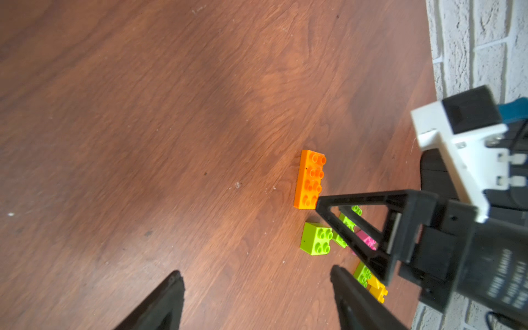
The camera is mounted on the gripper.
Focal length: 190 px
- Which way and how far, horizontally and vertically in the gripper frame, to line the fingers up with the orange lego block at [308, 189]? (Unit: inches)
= right 2.2, down 1.1
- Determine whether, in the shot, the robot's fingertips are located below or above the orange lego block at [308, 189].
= below
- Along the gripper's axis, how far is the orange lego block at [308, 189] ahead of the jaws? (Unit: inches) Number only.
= 4.7
